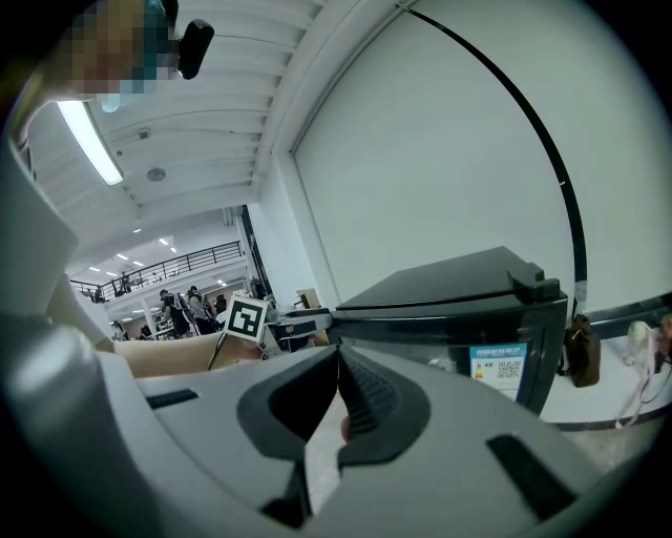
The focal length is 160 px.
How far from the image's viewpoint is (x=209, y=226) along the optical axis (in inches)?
234.46

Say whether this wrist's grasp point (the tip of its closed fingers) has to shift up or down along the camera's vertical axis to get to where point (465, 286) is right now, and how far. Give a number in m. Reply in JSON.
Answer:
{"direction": "up", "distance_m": 0.025}

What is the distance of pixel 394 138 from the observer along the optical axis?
0.76 m

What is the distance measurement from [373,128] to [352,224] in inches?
28.05

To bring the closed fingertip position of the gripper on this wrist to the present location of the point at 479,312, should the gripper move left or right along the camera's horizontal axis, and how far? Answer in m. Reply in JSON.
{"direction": "right", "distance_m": 0.166}

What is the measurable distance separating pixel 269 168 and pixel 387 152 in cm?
166.7

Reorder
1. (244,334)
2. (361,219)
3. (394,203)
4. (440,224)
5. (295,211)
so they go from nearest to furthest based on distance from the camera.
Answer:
(244,334)
(440,224)
(394,203)
(361,219)
(295,211)

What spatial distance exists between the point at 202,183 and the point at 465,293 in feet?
9.85

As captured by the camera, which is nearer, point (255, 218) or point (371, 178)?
point (371, 178)

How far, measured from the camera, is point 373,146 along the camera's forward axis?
0.89 m

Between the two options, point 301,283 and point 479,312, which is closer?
point 479,312

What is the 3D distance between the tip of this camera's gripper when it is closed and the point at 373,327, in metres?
0.16

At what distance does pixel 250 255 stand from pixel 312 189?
581.2 centimetres

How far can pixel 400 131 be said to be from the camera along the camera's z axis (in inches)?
28.34

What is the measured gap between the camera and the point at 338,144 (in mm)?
1095

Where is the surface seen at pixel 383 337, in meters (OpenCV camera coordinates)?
(0.072, 0.113, 0.242)

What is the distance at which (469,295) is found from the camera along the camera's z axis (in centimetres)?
17.8

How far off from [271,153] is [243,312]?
2.15 metres

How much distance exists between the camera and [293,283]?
212.5cm

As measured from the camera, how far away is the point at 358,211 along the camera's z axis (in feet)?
3.82

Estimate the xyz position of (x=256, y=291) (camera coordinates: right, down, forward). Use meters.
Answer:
(-3.025, 0.842, 5.388)

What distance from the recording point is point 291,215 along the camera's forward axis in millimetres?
1599

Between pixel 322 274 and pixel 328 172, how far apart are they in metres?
0.97

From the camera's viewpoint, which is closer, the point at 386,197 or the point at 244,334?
the point at 244,334

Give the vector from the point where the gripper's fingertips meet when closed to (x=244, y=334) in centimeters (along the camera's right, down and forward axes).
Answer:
(-15.2, 5.8, 12.5)

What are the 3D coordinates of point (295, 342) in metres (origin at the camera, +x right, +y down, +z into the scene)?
(-0.092, 0.154, 0.309)

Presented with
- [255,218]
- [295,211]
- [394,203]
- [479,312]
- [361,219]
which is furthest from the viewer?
[255,218]
